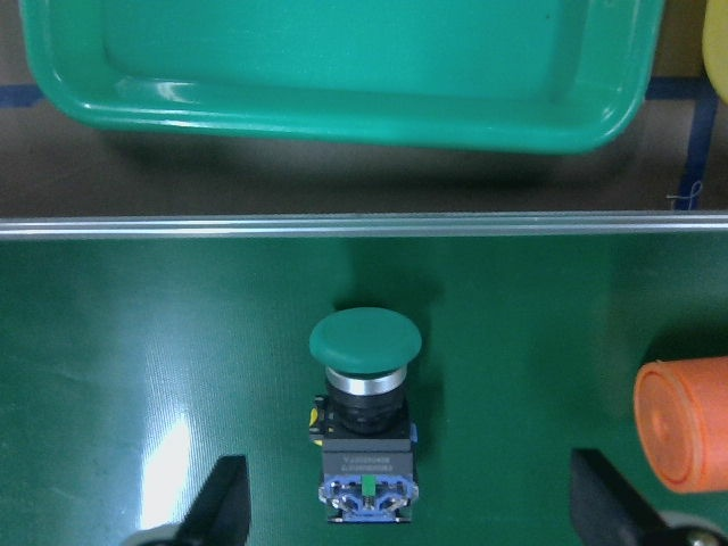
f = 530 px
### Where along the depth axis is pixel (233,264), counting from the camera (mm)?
That's 193 mm.

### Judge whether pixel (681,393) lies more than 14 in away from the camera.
No.

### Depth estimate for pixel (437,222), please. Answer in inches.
7.6 in.

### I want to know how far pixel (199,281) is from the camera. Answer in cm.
It's roughly 19.5 cm from the lens.

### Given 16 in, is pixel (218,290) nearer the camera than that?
Yes.

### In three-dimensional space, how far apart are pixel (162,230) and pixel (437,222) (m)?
The distance is about 0.099 m.

